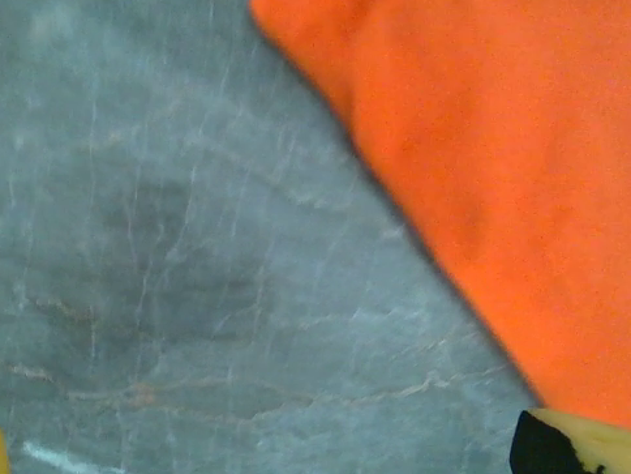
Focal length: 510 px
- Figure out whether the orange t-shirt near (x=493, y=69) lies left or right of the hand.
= right
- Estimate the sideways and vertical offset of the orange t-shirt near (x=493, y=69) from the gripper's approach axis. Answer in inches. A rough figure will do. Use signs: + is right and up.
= [4, 2]
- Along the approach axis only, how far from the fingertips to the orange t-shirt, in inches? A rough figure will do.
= 6
